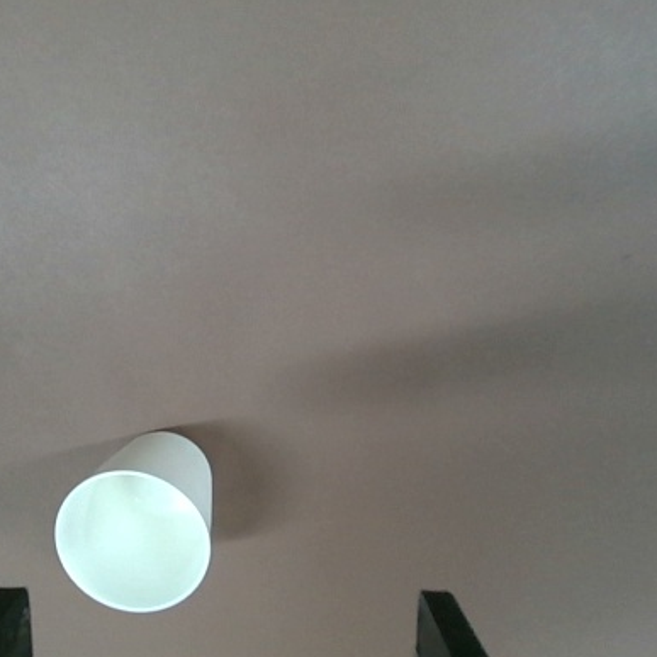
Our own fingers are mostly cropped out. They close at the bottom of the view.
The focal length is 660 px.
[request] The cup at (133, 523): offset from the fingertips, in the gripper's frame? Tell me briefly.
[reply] You'd move 2.7 in left, 1.7 in down and 8.7 in forward.
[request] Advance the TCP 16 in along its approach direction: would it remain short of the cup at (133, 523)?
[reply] no
